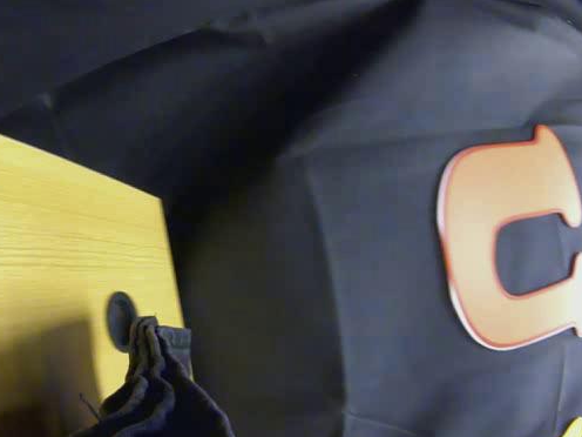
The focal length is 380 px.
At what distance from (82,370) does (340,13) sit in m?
0.593

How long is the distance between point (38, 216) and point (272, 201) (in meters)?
0.283

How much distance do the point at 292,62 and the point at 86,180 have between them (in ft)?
1.136

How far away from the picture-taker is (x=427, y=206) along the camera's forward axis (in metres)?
0.447

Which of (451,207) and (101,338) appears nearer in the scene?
(101,338)

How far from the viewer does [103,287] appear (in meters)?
0.266

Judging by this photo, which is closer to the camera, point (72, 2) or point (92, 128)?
point (72, 2)

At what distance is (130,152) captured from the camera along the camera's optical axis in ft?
1.616

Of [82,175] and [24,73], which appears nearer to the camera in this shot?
[82,175]

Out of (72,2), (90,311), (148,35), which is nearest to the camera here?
(90,311)

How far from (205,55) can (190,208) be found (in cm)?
25.2

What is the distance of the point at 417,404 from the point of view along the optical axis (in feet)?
1.296

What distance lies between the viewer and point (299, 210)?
0.444 meters

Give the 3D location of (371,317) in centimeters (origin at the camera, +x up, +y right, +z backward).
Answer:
(-12.3, 9.9, -41.8)

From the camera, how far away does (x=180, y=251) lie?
1.494 ft

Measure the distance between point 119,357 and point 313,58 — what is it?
1.574ft

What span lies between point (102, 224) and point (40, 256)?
0.327 ft

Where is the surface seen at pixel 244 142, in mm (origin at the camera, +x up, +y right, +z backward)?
(111, -55, -477)

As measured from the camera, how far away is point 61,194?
0.240 m

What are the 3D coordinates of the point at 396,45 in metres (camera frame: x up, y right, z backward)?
(0.279, 0.174, -0.478)

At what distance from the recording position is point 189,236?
0.459 metres

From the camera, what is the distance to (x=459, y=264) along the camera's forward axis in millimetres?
433

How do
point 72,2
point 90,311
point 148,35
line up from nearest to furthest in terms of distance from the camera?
point 90,311 → point 72,2 → point 148,35
